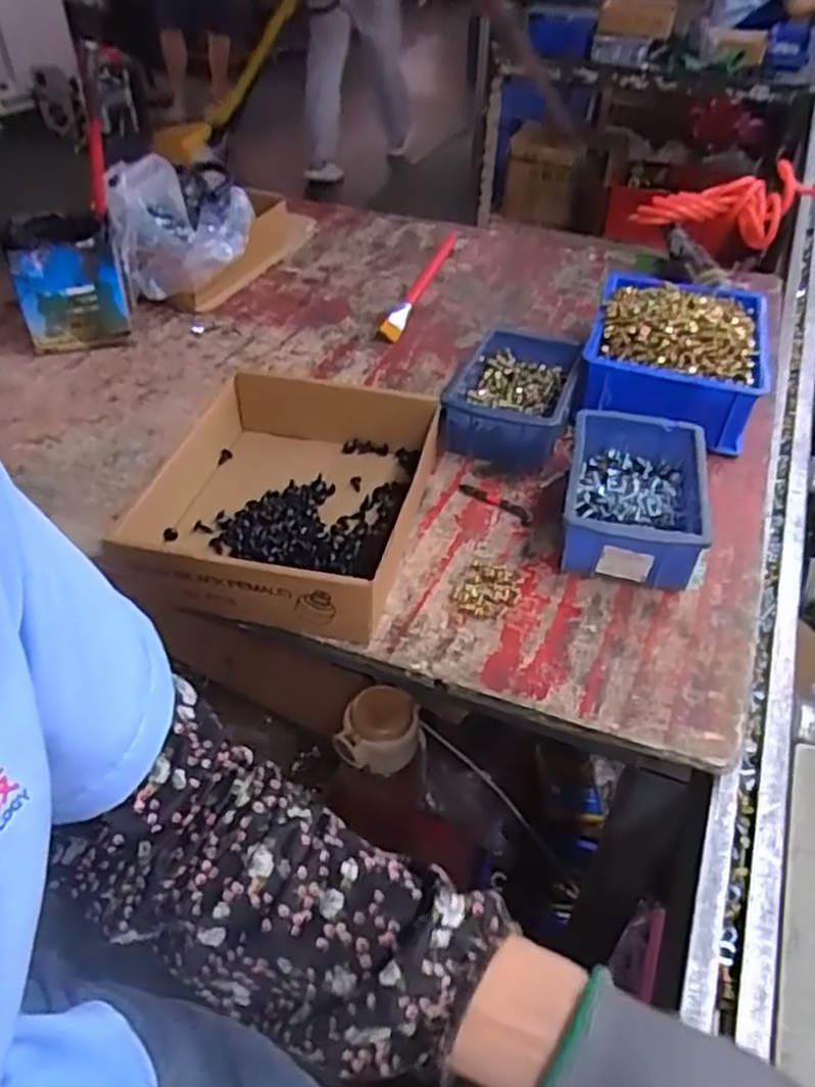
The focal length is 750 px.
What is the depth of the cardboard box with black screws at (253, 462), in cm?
54.3
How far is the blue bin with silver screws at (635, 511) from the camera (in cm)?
55.2
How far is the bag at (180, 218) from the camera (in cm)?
82.1
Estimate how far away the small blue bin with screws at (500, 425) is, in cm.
65.5
